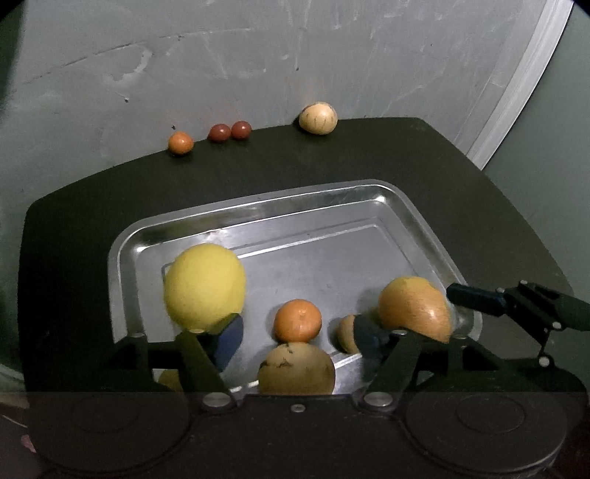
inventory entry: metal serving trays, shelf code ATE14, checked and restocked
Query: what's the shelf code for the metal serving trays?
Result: the shelf code is ATE14.
Query: Not the pixel distance, the real one: how far is the point at (202, 324) from the tan round fruit at (295, 368)? Answer in cm. Answer in a sentence.
Result: The tan round fruit at (295, 368) lies at a distance from the point at (202, 324) of about 5.2cm.
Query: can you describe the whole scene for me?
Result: a shiny metal tray with several round yellow, orange and tan items sits on a dark table against a grey wall. a few more small round items are lined up near the back edge of the table. black gripper parts reach in from the bottom and the right.
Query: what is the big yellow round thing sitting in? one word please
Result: tray
Query: depth of the small orange at (298, 320)
Answer in cm. Answer in a sentence.
Result: Looking through the camera, the small orange at (298, 320) is about 16.3cm away.
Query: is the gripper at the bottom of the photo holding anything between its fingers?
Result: no, its fingers look open
Query: Using depth, how far is the small orange at (298, 320) from the point at (510, 248)? Answer in cm. Answer in a sentence.
Result: The segment joining the small orange at (298, 320) and the point at (510, 248) has a length of 33.3cm.
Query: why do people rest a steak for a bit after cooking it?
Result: so it keeps more of its juices
